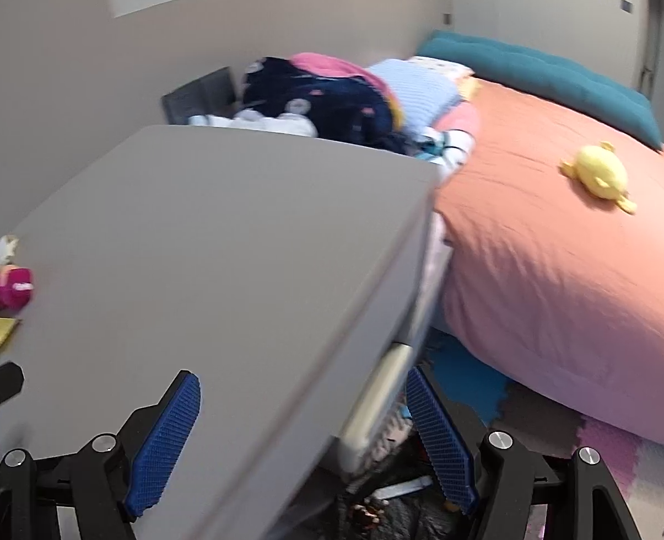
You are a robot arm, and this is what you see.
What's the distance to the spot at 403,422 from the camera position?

Close to 82.4 cm.

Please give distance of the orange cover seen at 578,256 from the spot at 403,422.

It comes to 60.0 cm.

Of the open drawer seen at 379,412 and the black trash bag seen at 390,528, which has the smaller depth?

That would be the open drawer.

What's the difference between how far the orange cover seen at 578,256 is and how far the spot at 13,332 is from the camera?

39.5 cm, approximately.

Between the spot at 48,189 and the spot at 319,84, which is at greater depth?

The spot at 319,84, I'd say.

